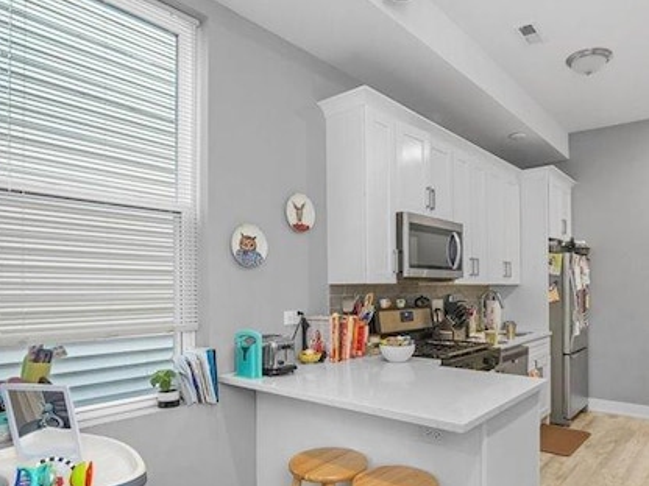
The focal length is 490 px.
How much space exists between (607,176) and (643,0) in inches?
97.5

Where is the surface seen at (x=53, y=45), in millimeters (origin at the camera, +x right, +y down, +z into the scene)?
(-1078, -786, 2196)

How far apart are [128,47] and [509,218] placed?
3.44 meters

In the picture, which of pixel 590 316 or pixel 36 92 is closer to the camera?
pixel 36 92

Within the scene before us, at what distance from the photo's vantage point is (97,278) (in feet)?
7.29

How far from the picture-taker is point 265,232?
274 centimetres

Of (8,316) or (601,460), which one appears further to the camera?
(601,460)

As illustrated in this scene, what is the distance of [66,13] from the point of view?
225 cm

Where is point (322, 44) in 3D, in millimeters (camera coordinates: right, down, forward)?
(4, -1145, 2971)

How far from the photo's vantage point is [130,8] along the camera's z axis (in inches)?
95.7

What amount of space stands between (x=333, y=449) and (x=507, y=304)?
127 inches

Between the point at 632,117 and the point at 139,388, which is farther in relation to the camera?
the point at 632,117

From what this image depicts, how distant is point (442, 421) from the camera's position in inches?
60.2

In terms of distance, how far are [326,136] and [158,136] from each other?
3.42ft

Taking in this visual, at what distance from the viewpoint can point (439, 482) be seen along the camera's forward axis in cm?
176

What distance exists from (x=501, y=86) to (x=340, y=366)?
2.49 meters

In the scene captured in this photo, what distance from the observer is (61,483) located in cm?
142

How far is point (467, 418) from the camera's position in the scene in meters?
1.52

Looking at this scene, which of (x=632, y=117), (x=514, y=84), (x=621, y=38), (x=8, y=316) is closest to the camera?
(x=8, y=316)

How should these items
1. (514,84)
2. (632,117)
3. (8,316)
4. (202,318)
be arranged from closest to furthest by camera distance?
(8,316) → (202,318) → (514,84) → (632,117)

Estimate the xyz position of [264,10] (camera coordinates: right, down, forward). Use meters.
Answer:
(-0.29, -1.18, 2.67)

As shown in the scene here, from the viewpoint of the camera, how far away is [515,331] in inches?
174

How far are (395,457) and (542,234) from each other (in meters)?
3.32
